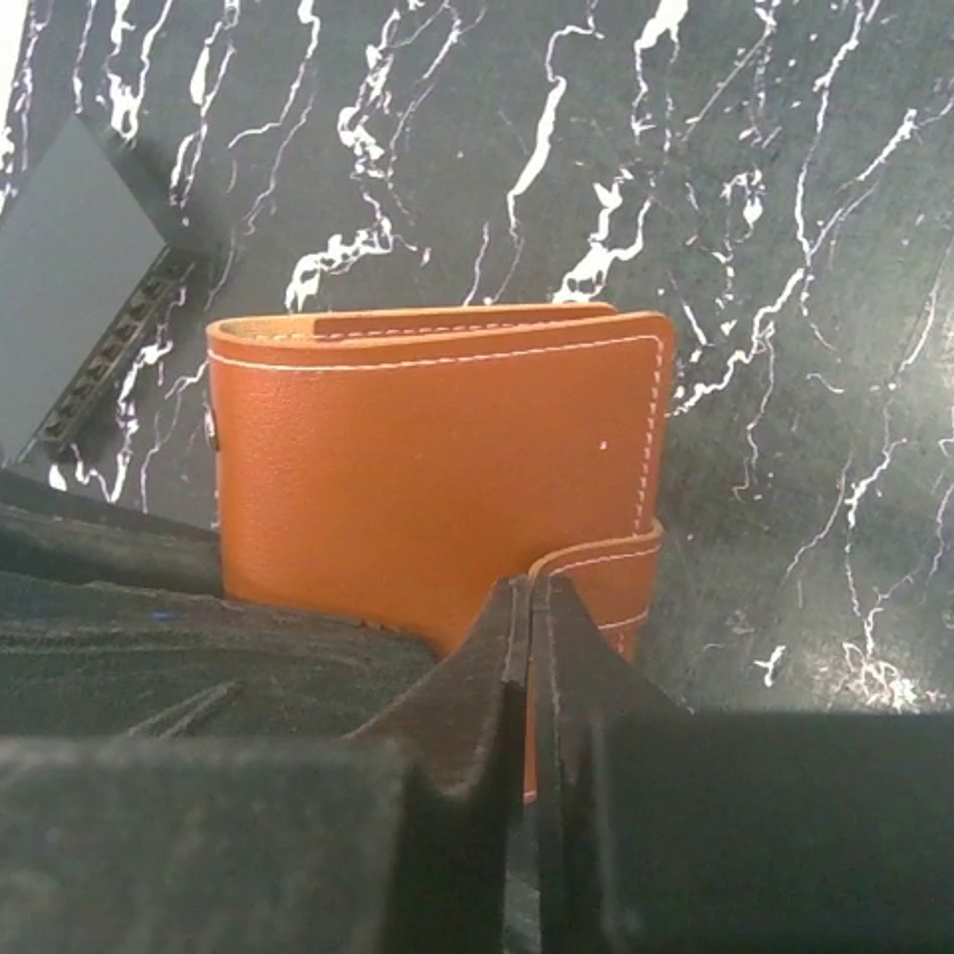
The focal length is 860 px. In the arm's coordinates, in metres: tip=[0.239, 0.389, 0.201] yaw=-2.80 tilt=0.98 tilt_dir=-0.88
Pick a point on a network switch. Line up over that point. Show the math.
Network switch: pixel (58, 277)
Where the gripper would land: (751, 540)
Offset right in the picture ≈ -0.342 m
Offset up in the picture ≈ 0.132 m
Picture right, in the arm's axes = (cos(yaw), sin(yaw)) = (cos(-2.80), sin(-2.80)) = (-0.942, -0.335)
Picture up, in the arm's axes = (-sin(yaw), cos(yaw)) = (0.335, -0.942)
Move = offset right × picture right + offset up × picture up = -0.342 × (-0.942, -0.335) + 0.132 × (0.335, -0.942) = (0.366, -0.010) m
New position = tip + move = (0.239, 0.389) + (0.366, -0.010) = (0.605, 0.379) m
Length of the move = √(0.366² + (-0.010)²) = 0.366 m
Lined up already (within 0.02 m)? 0.366 ≥ 0.02, so no
